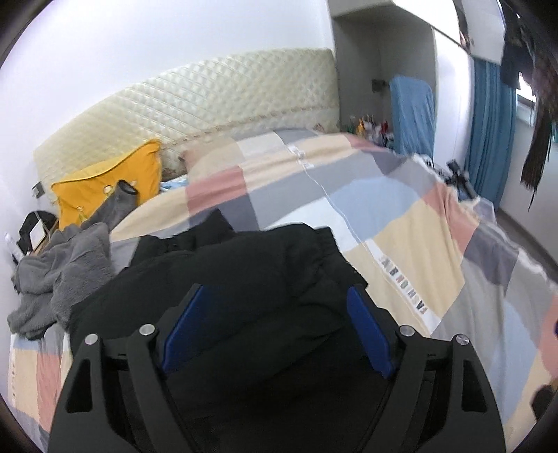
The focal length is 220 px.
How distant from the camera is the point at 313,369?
189 mm

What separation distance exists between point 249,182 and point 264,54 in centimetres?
70.2

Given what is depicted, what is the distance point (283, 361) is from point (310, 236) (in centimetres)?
14.3

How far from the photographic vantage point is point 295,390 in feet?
0.590

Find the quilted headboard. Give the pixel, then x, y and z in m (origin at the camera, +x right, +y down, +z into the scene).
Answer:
(209, 105), at (-0.303, -0.570, 0.824)

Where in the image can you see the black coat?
(244, 279)

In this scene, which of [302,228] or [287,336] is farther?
[302,228]

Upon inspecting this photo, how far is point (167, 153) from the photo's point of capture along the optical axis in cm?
85.6

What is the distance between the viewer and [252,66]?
30.69 inches

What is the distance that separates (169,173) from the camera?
0.904 metres

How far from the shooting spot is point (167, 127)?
2.634 ft

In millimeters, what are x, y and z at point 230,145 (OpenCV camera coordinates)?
(-183, -342, 801)

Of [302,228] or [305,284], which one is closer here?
[305,284]

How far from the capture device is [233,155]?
0.748 m

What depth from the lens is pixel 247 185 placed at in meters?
0.622

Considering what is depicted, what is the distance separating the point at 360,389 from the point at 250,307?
0.164m

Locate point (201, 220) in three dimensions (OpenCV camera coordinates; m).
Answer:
(-0.203, -0.027, 0.555)

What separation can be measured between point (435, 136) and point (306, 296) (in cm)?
122.0

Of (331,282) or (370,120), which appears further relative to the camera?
(370,120)
